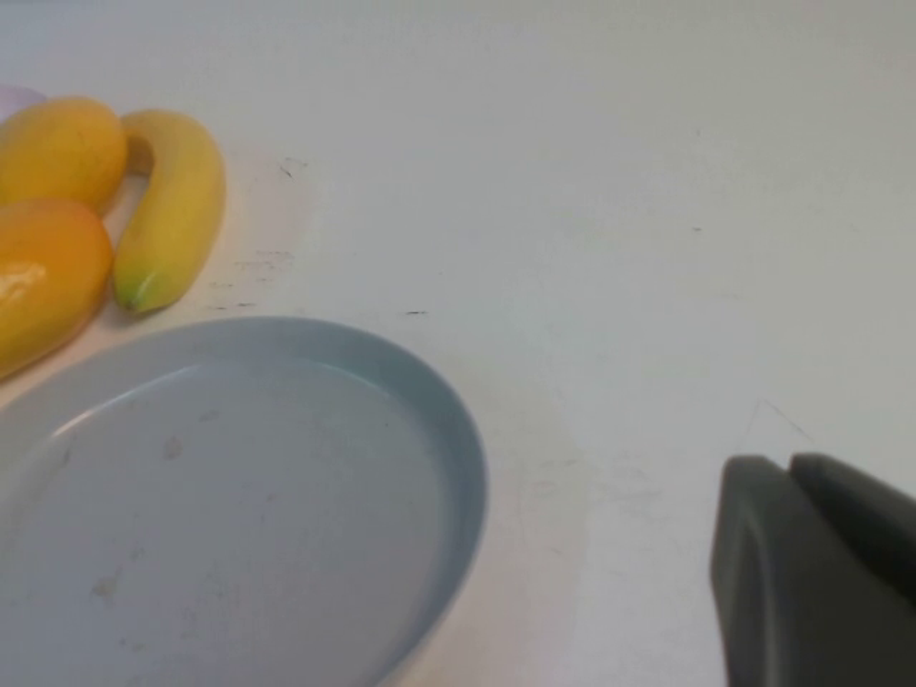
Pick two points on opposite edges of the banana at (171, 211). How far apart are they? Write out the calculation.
Physical size ~ 3.7 cm
Edges: (138, 210), (222, 215)
Size in the image = sqrt((222 - 138)**2 + (215 - 210)**2) = 84 px
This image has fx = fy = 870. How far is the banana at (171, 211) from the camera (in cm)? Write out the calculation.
Depth = focal length * physical size / size in the image = 870 * 3.7 / 84 = 38.3 cm
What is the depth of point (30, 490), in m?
0.292
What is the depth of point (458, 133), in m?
0.466
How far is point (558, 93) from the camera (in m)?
0.495
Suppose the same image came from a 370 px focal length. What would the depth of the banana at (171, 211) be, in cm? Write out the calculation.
Depth = focal length * physical size / size in the image = 370 * 3.7 / 84 = 16.3 cm
